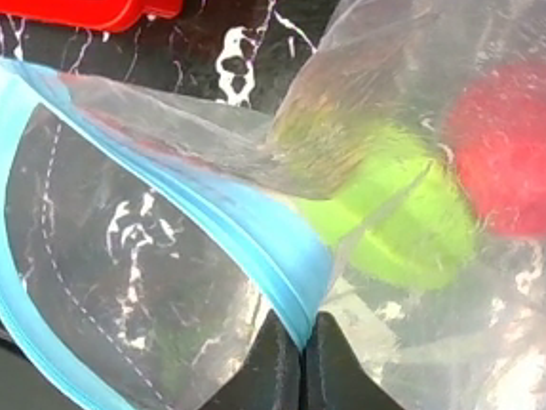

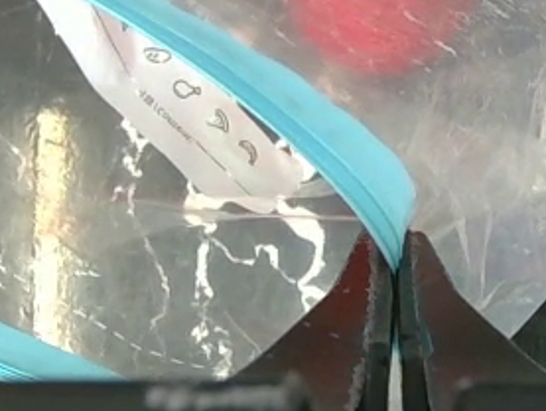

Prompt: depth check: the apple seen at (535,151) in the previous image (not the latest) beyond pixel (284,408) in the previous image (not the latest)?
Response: yes

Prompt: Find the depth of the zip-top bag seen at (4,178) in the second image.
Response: around 36.9 cm

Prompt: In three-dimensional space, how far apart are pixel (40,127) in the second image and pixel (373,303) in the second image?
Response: around 28.7 cm

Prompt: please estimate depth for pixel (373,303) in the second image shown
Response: around 10.7 cm

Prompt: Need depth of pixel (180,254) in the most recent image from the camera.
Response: around 36.8 cm

